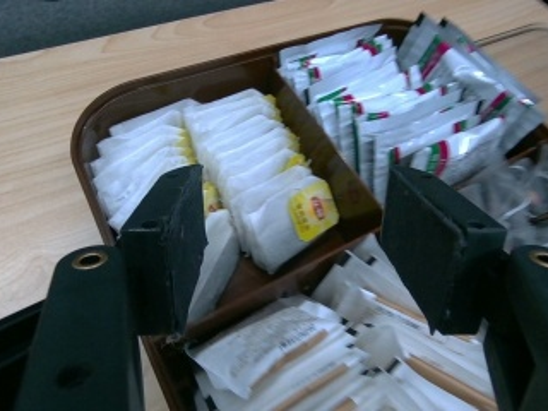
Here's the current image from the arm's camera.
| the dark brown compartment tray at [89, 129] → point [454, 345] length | 0.20 m |
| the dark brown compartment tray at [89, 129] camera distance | 0.18 m |
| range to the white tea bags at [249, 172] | 0.20 m |
